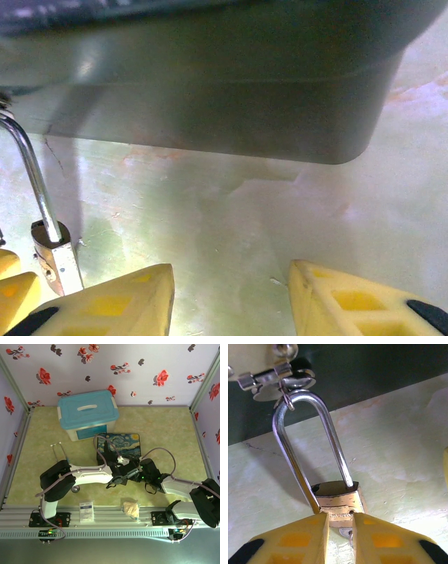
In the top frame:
Q1. In the direction the fingers point, how far is the padlock @ (57, 260) ahead of the jaws in centimeters? Return JSON.
A1. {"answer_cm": 1.5}

Q2. Which way is the padlock @ (57, 260) from the gripper, left or right? Return JSON.
A2. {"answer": "left"}

